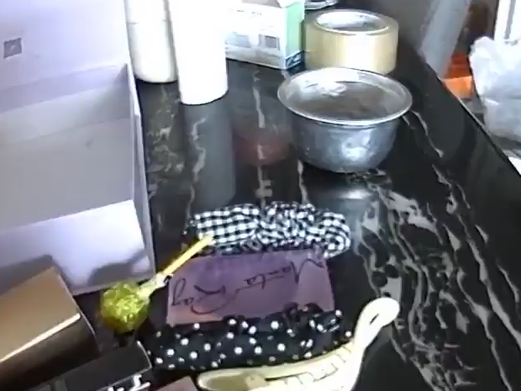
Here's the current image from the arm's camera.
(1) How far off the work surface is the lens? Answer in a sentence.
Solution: The lens's height over the work surface is 22.1 cm.
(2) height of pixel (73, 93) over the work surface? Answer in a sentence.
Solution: Measured up from the work surface, pixel (73, 93) is at 4.1 cm.
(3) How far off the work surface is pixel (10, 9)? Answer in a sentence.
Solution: Relative to the work surface, the height of pixel (10, 9) is 12.2 cm.
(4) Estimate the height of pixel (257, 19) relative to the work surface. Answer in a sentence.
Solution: Pixel (257, 19) is 5.5 cm above the work surface.
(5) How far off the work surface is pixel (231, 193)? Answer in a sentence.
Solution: Relative to the work surface, the height of pixel (231, 193) is 0.0 cm.
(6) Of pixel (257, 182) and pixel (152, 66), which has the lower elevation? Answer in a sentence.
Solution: Of pixel (257, 182) and pixel (152, 66), pixel (257, 182) is lower.
